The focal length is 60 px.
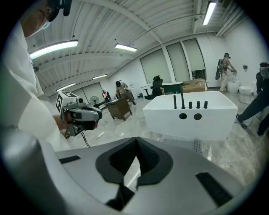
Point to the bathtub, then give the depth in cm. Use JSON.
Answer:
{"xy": [191, 113], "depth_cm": 66.3}

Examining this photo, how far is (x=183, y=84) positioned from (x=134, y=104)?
8.531 ft

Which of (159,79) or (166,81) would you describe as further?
(166,81)

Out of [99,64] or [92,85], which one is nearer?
[99,64]

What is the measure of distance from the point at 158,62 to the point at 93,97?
5.119 meters

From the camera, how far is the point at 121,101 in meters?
2.081

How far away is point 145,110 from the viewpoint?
1146 mm

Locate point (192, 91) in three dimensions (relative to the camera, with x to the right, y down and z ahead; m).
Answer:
(1.826, -0.486, 1.590)

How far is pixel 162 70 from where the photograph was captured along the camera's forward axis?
3.141m

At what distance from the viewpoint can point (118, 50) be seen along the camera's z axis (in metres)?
2.336

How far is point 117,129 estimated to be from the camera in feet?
5.884

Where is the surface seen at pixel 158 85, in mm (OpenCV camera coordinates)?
(843, -761, 2200)

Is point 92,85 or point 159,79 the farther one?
point 92,85

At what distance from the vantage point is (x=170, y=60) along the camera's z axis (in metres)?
2.620

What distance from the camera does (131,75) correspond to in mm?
4289

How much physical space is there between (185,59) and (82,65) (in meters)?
4.911

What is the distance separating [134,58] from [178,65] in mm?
2539

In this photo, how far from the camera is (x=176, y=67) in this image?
8.613 feet
